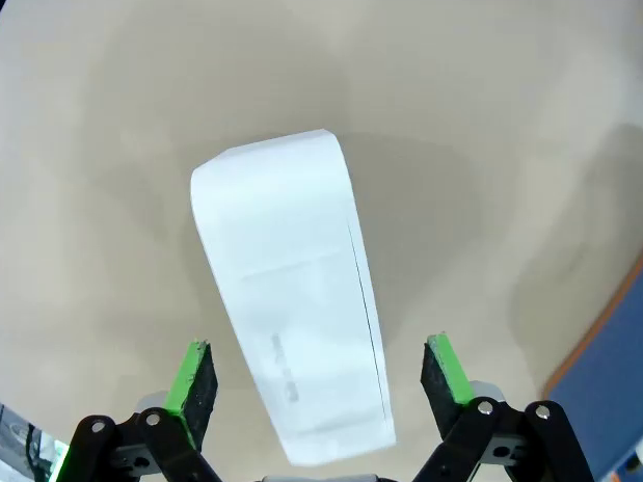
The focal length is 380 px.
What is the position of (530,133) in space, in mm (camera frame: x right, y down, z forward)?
(111, -58, 174)

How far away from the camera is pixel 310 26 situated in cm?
15.3

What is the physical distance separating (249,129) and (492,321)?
0.175 metres

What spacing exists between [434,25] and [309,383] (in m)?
0.167

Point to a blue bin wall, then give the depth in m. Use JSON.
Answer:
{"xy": [611, 387], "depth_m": 0.177}

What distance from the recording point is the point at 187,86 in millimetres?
158

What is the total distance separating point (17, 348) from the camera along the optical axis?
198mm

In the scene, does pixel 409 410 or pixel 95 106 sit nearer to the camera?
pixel 95 106

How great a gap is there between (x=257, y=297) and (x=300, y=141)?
50 millimetres

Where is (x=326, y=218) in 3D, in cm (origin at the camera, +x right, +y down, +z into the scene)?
(0.2, -0.6, 10.9)

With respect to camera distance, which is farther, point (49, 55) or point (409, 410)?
point (409, 410)

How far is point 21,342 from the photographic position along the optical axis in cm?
19.6

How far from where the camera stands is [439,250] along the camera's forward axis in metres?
0.192

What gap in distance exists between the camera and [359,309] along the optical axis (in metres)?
0.118

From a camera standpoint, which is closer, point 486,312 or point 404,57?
point 404,57

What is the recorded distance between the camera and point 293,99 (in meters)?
0.164

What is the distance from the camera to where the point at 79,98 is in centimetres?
15.4

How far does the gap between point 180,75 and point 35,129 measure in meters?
0.090
